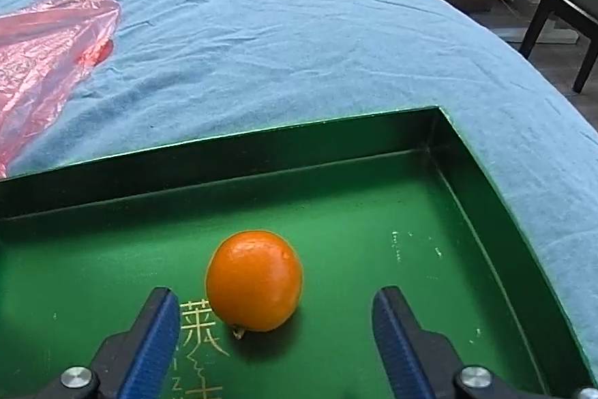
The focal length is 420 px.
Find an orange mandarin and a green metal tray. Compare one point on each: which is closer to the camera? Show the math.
Orange mandarin: pixel (254, 280), depth ≈ 15.8 cm
Green metal tray: pixel (493, 205), depth ≈ 18.3 cm
Comparison: 15.8 < 18.3
Closer to the camera: orange mandarin
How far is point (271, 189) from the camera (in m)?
0.23
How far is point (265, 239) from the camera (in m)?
0.17
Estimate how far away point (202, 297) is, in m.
0.19
